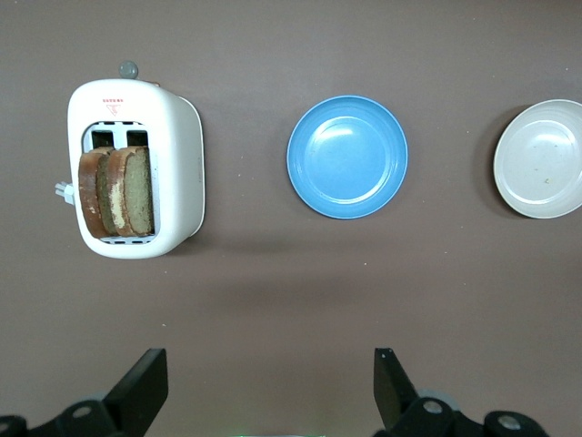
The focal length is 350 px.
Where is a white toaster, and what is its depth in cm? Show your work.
Position in the image: (118, 113)
Opposite edges: (130, 79), (130, 258)
Size in the image = 258 - 79 = 179 px
True size ≈ 21.8 cm
Distance = focal length × true size / size in the image = 350 × 21.8 / 179 = 42.6 cm
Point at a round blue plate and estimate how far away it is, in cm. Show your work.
Position in the image: (348, 150)
Opposite edges: (347, 96), (347, 218)
Size in the image = 218 - 96 = 122 px
True size ≈ 19.9 cm
Distance = focal length × true size / size in the image = 350 × 19.9 / 122 = 57.1 cm
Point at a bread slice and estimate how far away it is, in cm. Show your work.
Position in the image: (128, 167)
Opposite edges: (126, 147), (133, 235)
Size in the image = √((133 - 126)² + (235 - 147)²) = 88 px
True size ≈ 10.0 cm
Distance = focal length × true size / size in the image = 350 × 10.0 / 88 = 39.8 cm
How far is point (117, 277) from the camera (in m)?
0.618
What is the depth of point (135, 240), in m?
0.448
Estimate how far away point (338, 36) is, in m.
0.562
